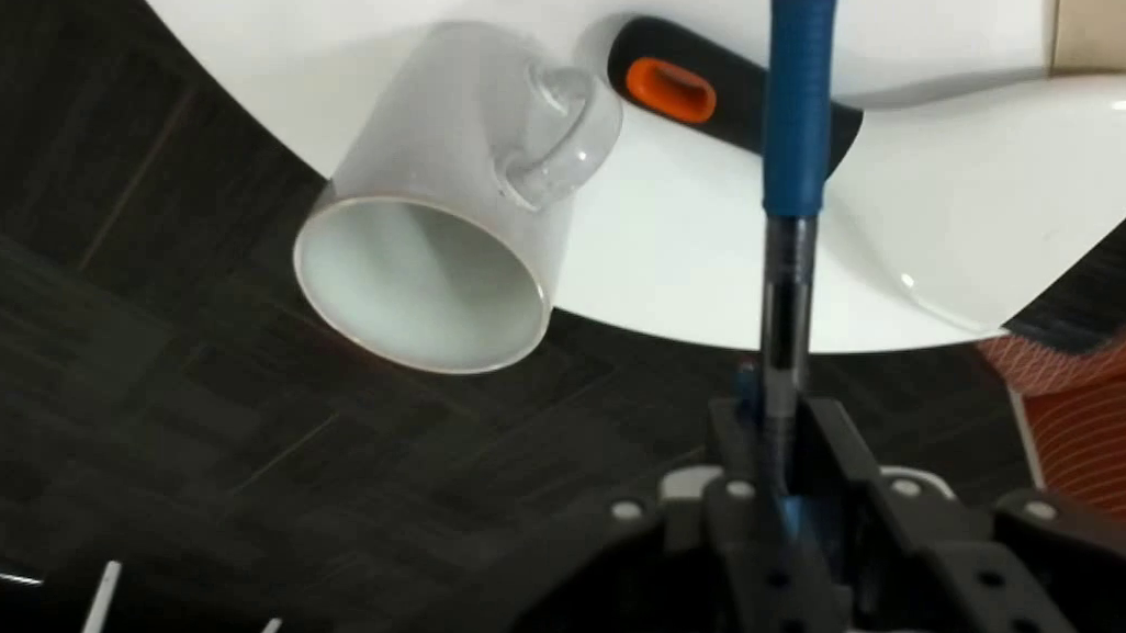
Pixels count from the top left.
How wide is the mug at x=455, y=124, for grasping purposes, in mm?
Roughly 83 mm.
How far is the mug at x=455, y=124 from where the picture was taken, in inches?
Roughly 11.0 in.
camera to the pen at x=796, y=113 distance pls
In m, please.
Roughly 0.138 m.
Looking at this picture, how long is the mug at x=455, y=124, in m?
Roughly 0.139 m.
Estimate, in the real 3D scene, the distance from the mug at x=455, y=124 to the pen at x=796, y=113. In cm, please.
Roughly 17.3 cm.
